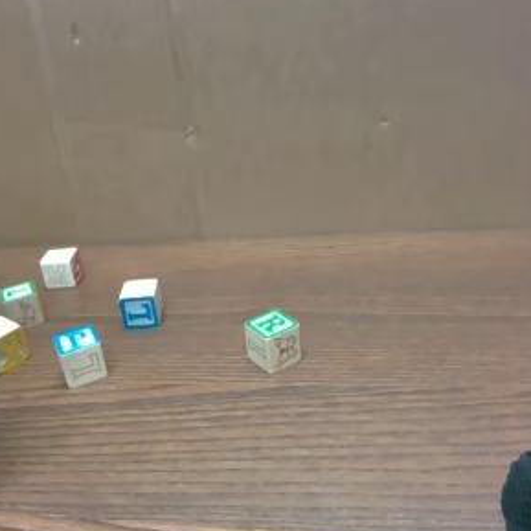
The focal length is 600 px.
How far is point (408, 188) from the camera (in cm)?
59.0
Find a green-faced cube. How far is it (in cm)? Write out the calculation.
Location: (269, 329)
Opposite edges: (262, 314), (285, 366)
Size in pixels = √((285 - 262)² + (366 - 314)²) = 57 px
Actual size ≈ 4.0 cm
Depth = focal length × actual size / size in pixels = 600 × 4.0 / 57 = 42.1 cm
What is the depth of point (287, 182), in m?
0.610
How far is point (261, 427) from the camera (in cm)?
37.5
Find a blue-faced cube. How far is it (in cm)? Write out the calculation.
Location: (142, 307)
Opposite edges: (141, 280), (141, 327)
Size in pixels = 327 - 280 = 47 px
Actual size ≈ 4.0 cm
Depth = focal length × actual size / size in pixels = 600 × 4.0 / 47 = 51.1 cm
